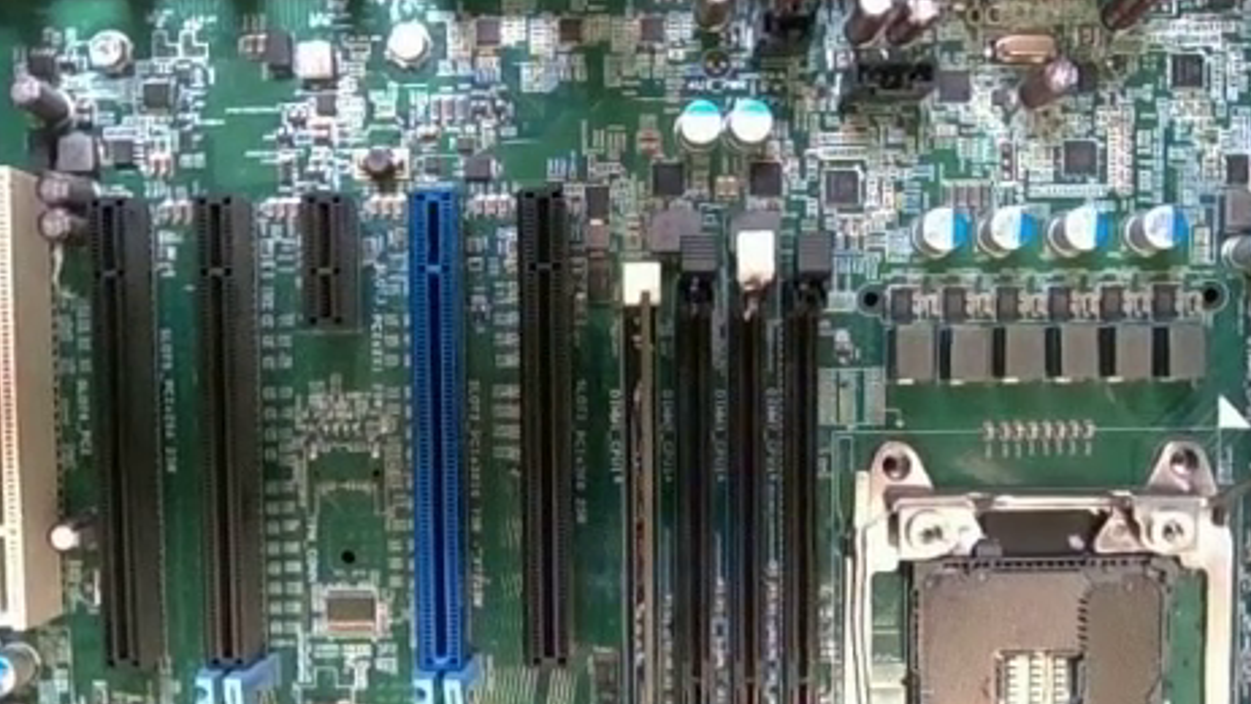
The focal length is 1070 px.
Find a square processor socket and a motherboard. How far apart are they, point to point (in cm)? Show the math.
Square processor socket: pixel (1041, 653), depth ≈ 20.9 cm
Motherboard: pixel (410, 377), depth ≈ 20.8 cm
Gap in the image plane ≈ 13.5 cm
Depth gap = 20.9 - 20.8 = 0.1 cm
Total distance = √(gap in the image plane² + depth gap²) = √(13.5² + 0.1²) = 13.5 cm
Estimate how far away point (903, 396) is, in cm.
20.8
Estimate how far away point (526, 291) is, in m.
0.201
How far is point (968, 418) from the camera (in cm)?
20.8
